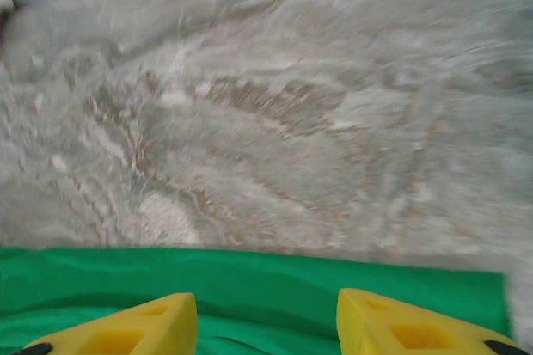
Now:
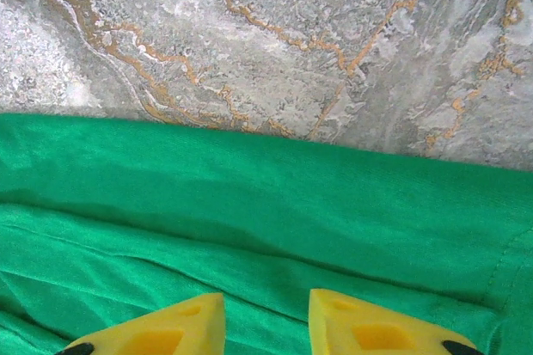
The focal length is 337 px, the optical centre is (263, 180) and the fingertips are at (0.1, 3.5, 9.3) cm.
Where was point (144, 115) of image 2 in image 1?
[227, 248]
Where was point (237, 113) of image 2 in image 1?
[280, 244]
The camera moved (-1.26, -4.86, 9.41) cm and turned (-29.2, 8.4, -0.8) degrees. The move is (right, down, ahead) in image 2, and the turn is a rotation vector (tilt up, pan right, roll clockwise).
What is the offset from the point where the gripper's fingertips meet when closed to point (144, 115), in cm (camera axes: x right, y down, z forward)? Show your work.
Same point in image 1: (227, 248)
Lens distortion: small
Without the rotation = (227, 248) rotated by (29.2, -8.4, 0.8) degrees = (173, 70)
Disparity in y = 70 - 115 = -45 px
Pixels from centre = 70 - 180 = -110 px
Depth = (focal length * move down - pixels from centre * move ahead) / disparity = (337 * (-4.86) - (-110) * 9.41) / (-45) = (-1637.82 - (-1035.1)) / (-45) = -602.72 / (-45) = 13.4 cm
Right of the camera = (x - centre x) * depth / focal length = (144 - 263) * 13.4 / 337 = -4.7 cm
Down from the camera = (y - centre y) * depth / focal length = (115 - 180) * 13.4 / 337 = -2.6 cm
Offset = (right, down, depth) - fingertips = (-4.7, -2.6, 13.4) - (0.1, 3.5, 9.3) = (-4.8, -6.1, 4.1) cm
Would closing now pinch that exact spot? no
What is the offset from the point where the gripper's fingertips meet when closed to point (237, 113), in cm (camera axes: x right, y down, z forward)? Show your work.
Same point in image 1: (280, 244)
Lens distortion: small
Without the rotation = (280, 244) rotated by (29.2, -8.4, 0.8) degrees = (229, 67)
Disparity in y = 67 - 113 = -46 px
Pixels from centre = 67 - 180 = -113 px
Depth = (focal length * move down - pixels from centre * move ahead) / disparity = (337 * (-4.86) - (-113) * 9.41) / (-46) = (-1637.82 - (-1063.33)) / (-46) = -574.49 / (-46) = 12.5 cm
Right of the camera = (x - centre x) * depth / focal length = (237 - 263) * 12.5 / 337 = -1.0 cm
Down from the camera = (y - centre y) * depth / focal length = (113 - 180) * 12.5 / 337 = -2.5 cm
Offset = (right, down, depth) - fingertips = (-1.0, -2.5, 12.5) - (0.1, 3.5, 9.3) = (-1.1, -6.0, 3.2) cm
Would closing now pinch that exact spot? no
